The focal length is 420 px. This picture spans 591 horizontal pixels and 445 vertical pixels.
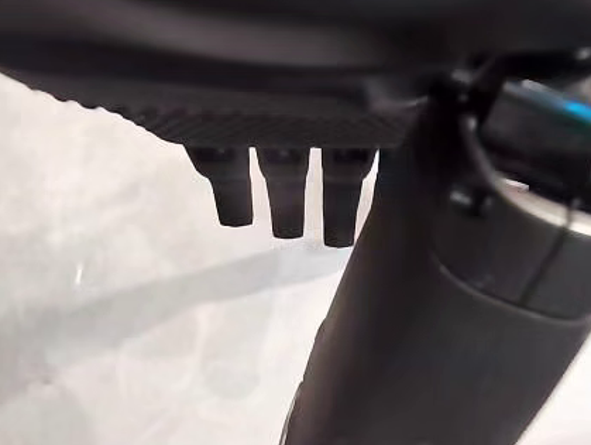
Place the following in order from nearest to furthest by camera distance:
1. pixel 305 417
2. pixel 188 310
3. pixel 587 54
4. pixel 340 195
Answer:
1. pixel 587 54
2. pixel 305 417
3. pixel 340 195
4. pixel 188 310

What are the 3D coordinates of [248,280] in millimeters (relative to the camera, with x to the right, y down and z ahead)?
(-26, 34, 246)

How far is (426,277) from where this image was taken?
59mm

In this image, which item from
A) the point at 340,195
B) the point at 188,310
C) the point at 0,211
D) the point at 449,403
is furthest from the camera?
the point at 0,211

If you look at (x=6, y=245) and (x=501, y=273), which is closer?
(x=501, y=273)

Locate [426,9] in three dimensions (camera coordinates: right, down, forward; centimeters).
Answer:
(1.3, -2.1, 4.4)

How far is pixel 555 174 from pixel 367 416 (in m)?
0.05

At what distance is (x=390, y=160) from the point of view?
70mm

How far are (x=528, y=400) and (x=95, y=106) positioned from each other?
0.262 ft

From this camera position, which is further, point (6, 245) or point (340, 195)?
point (6, 245)

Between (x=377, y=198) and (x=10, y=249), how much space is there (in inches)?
13.91

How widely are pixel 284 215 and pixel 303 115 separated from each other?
89 mm

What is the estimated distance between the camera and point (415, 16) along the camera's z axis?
0.146ft

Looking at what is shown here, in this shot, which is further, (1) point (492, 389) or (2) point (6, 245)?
(2) point (6, 245)

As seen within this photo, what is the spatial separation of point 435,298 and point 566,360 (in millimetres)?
23

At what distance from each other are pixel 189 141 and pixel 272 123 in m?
0.02

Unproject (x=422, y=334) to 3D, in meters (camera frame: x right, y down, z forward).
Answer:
(0.019, 0.017, 0.062)

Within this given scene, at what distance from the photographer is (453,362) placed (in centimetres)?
6.2

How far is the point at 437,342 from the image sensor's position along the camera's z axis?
61 mm

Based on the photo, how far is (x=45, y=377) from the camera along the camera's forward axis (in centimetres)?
34.8

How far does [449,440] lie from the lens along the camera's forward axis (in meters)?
0.07

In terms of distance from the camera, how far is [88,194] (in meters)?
0.29

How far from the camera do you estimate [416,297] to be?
0.199 feet
